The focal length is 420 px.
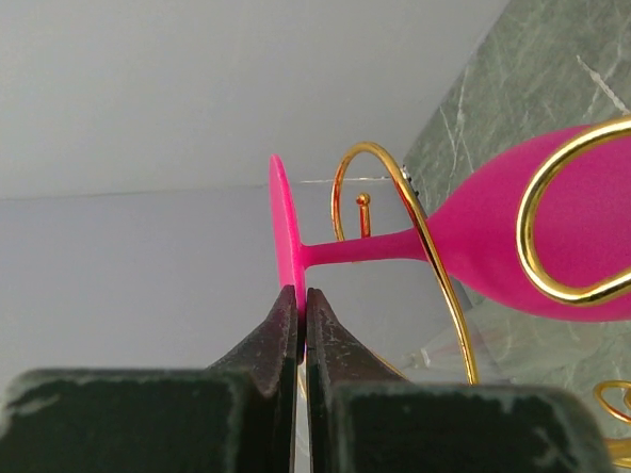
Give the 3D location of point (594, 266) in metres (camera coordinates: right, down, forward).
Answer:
(0.092, 0.010, 0.138)

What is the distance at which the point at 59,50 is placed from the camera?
0.380 meters

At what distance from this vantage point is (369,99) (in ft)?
1.820

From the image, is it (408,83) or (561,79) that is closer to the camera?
(561,79)

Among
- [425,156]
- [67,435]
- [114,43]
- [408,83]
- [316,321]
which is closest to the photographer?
[67,435]

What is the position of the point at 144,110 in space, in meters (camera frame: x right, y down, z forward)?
(-0.190, -0.141, 0.460)

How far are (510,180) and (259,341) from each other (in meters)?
0.106

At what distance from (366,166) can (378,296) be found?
22.1cm

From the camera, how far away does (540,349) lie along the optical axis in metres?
0.478

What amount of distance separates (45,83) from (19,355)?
0.272 metres

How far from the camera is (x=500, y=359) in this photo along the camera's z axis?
20.61 inches

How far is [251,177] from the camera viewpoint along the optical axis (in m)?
0.610

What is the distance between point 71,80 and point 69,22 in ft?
0.198

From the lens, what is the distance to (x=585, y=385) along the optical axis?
0.434 metres

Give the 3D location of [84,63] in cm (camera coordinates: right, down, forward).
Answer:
(-22.3, -16.8, 39.7)

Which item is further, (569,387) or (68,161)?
(68,161)

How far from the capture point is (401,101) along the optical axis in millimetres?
577

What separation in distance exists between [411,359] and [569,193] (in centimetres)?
43.5

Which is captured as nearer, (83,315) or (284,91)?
(83,315)

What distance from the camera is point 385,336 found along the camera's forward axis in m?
0.545

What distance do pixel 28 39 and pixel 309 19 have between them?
0.263 m

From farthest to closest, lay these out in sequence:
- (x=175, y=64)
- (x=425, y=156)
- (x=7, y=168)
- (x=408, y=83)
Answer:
(x=425, y=156)
(x=408, y=83)
(x=7, y=168)
(x=175, y=64)

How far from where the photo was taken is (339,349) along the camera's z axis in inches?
3.48
